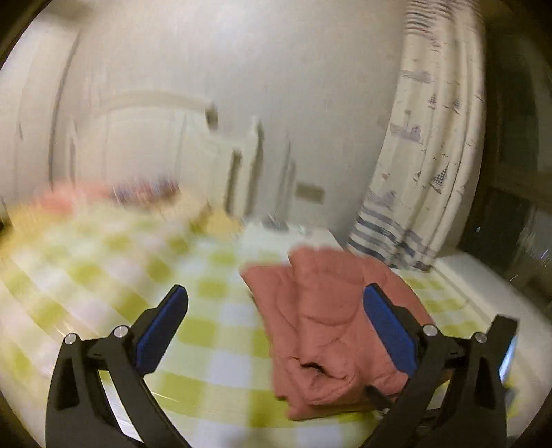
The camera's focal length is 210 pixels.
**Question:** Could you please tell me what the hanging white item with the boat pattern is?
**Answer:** A curtain

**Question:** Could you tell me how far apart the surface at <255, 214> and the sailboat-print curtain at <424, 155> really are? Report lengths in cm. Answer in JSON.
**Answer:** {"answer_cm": 97.5}

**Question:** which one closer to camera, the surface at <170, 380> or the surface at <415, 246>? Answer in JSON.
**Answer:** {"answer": "surface at <170, 380>"}

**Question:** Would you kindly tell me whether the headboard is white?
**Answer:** Yes, the headboard is white.

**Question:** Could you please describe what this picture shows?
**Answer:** A gripper with blue-padded fingers is close to a reddish-brown piece of fabric on a checked bed, with a white headboard and a patterned curtain behind.

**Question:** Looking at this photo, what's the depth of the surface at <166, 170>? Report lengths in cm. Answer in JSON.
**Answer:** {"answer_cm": 113.8}

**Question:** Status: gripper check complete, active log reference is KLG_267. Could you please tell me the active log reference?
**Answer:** KLG_267

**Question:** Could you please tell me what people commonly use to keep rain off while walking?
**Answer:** An umbrella

